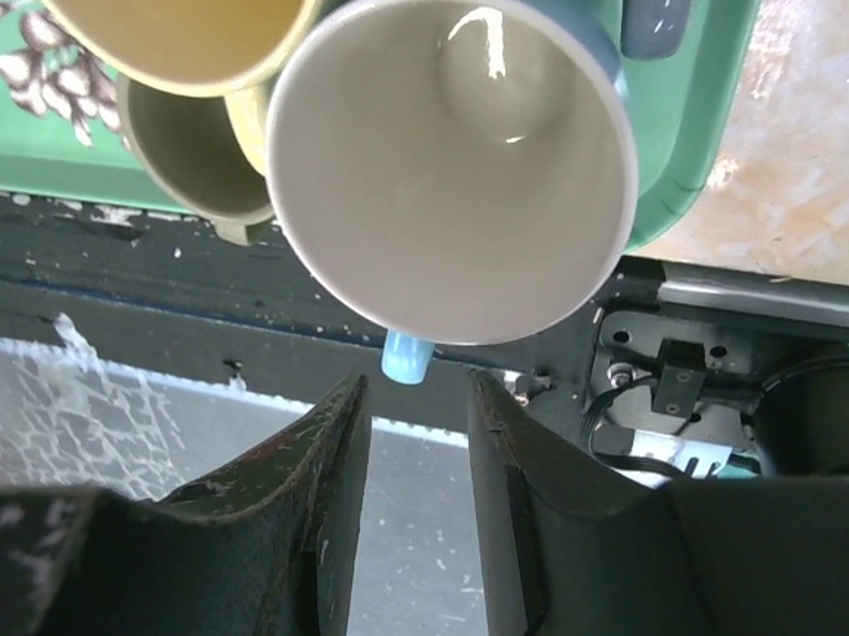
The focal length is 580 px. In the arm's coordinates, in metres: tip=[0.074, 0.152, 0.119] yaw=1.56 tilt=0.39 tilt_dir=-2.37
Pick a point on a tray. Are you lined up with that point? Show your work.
Tray: at (18, 152)
Spot straight below the gripper: (436, 349)
Gap right in the picture ≈ -0.247 m
Gap up in the picture ≈ 0.000 m
Picture right, in the arm's axes = (cos(yaw), sin(yaw)) = (cos(1.56), sin(1.56)) = (0.011, 1.000)
Picture up, in the arm's axes = (-sin(yaw), cos(yaw)) = (-1.000, 0.011)
Move = gap right · picture right + gap up · picture up = -0.247 · (0.011, 1.000) + 0.000 · (-1.000, 0.011) = (-0.003, -0.247) m
Goal = tip + move = (0.074, 0.152) + (-0.003, -0.247) = (0.071, -0.095) m
Length of the move = √((-0.003)² + (-0.247)²) = 0.247 m
Lined up (within 0.02 m)? 0.247 ≥ 0.02, so no
